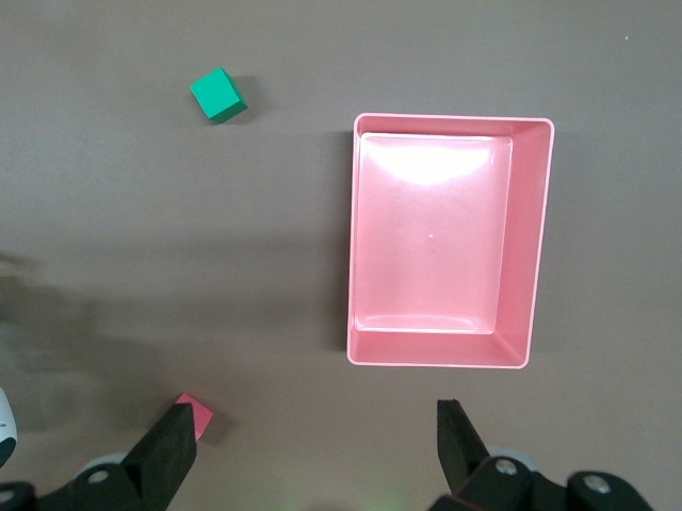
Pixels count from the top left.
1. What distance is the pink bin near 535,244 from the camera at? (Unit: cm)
52.2 centimeters.
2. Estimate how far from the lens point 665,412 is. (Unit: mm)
660 millimeters.
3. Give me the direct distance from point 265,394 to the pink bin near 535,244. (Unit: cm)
46.3 centimeters.
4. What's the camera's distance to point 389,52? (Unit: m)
0.566 meters.
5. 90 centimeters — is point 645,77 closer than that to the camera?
Yep.
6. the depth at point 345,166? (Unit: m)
0.596 meters.
